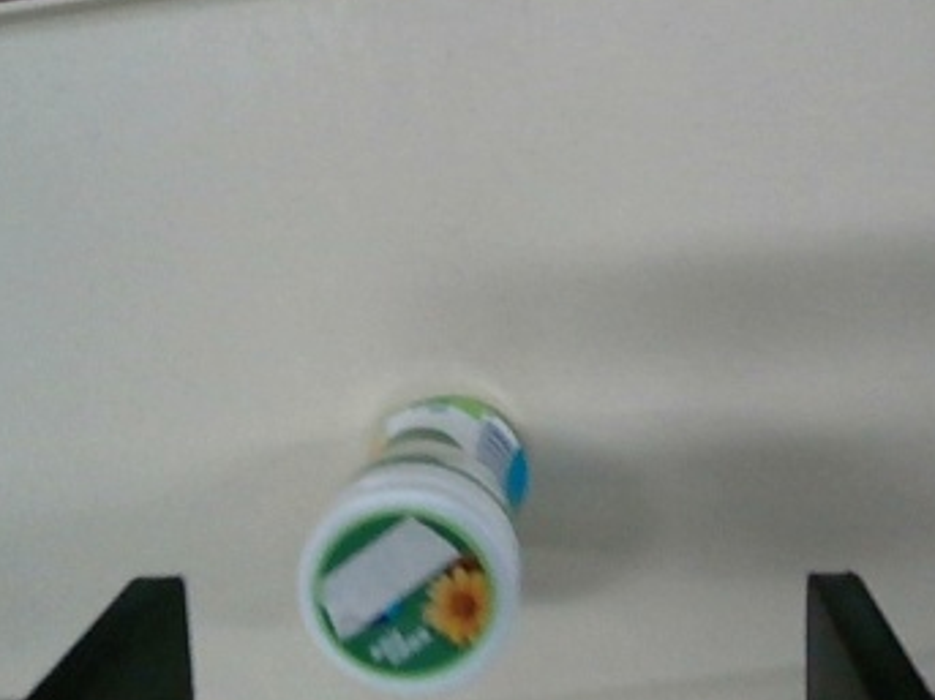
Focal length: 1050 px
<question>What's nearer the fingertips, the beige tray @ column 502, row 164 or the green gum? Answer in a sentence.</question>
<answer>Of the beige tray and the green gum, the fingers are closer to the green gum.</answer>
